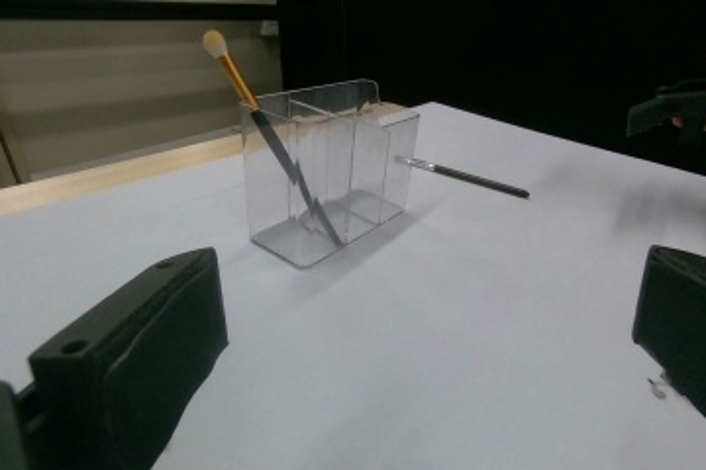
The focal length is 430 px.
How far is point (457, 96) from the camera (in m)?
1.314
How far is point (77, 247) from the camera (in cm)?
28.0
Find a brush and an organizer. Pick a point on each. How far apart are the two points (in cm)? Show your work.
Brush: at (214, 44), depth ≈ 24.0 cm
Organizer: at (326, 138), depth ≈ 24.9 cm
Difference across the image ≈ 8.1 cm
Depth difference = 24.9 - 24.0 = 0.9 cm
Total distance = √(difference across the image² + depth difference²) = √(8.1² + 0.9²) = 8.1 cm
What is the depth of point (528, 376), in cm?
22.8
